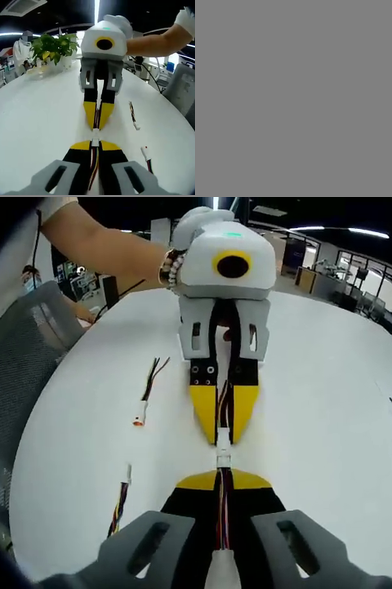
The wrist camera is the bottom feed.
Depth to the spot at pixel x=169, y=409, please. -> 166 millimetres
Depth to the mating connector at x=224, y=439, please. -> 136 millimetres
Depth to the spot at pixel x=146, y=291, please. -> 487 millimetres
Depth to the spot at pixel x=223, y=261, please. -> 93 millimetres
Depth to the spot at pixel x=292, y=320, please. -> 309 millimetres
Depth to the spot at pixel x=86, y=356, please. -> 246 millimetres
